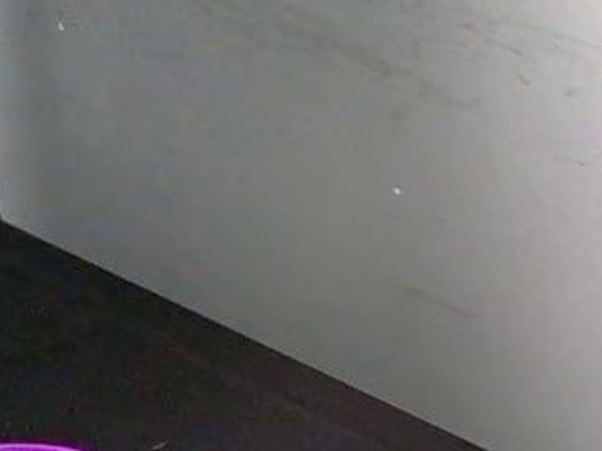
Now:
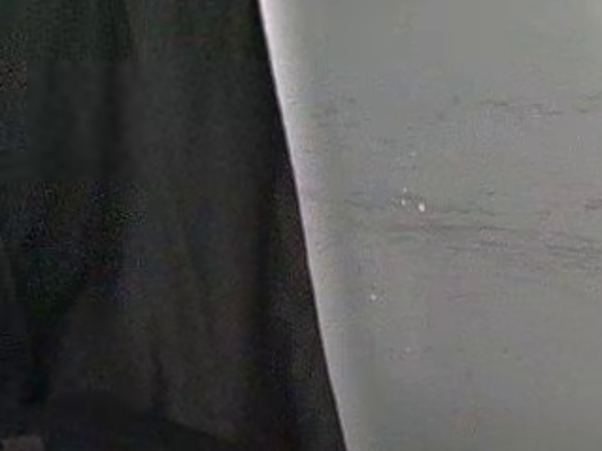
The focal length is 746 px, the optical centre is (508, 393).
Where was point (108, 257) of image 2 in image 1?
out of view
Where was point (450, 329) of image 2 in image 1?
[150, 91]
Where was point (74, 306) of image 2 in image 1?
out of view
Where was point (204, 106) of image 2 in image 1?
out of view
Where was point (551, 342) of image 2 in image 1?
[264, 133]
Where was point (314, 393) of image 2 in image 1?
out of view
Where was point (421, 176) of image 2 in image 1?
out of view
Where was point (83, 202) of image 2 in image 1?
out of view
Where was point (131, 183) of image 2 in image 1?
out of view
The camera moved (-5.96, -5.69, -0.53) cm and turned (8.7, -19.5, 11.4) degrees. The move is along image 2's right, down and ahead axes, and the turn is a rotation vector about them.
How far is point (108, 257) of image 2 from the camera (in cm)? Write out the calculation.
Same point in image 1: out of view, so can't triangulate
Estimated depth ≈ 82.2 cm
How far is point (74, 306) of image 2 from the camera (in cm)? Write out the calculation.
Same point in image 1: out of view, so can't triangulate
Estimated depth ≈ 80.8 cm
